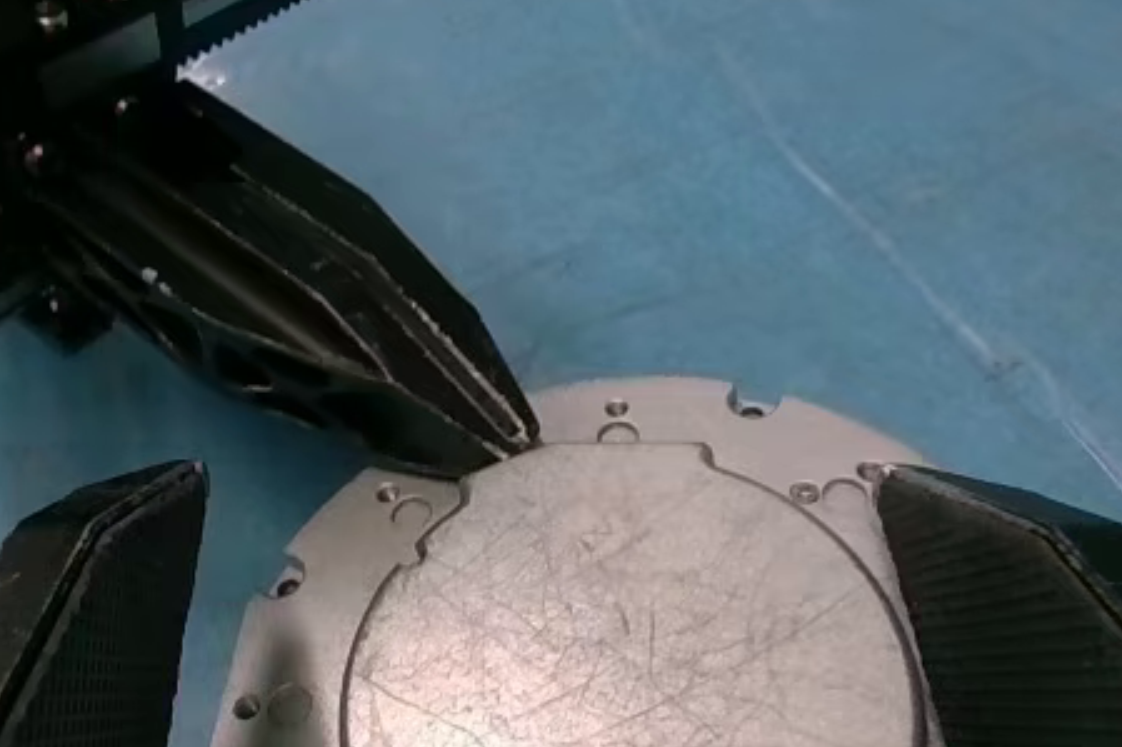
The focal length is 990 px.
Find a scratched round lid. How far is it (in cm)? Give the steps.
Location: (573, 728)
Endpoints: (231, 690), (918, 690)
Span in the image = 918 - 231 = 687 px
Physical span ≈ 6.6 cm
Distance from the camera = focal length × physical span / span in the image = 990 × 6.6 / 687 = 9.5 cm
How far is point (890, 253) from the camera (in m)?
0.19
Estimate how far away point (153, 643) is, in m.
0.09
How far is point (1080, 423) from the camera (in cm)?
16.5
